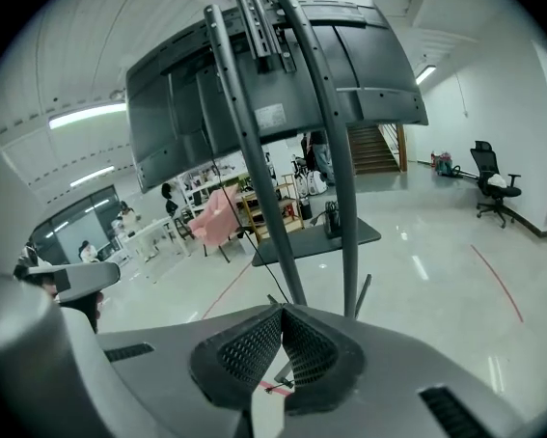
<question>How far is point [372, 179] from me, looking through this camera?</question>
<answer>265.1 centimetres or so.</answer>
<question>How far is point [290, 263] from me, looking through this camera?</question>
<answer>43.3 centimetres or so.</answer>
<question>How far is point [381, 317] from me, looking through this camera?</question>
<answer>62.2 centimetres or so.</answer>
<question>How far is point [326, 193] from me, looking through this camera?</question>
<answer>245.1 centimetres or so.</answer>
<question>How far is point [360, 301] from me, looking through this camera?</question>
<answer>71.5 centimetres or so.</answer>
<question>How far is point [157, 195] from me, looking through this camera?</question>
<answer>477.8 centimetres or so.</answer>
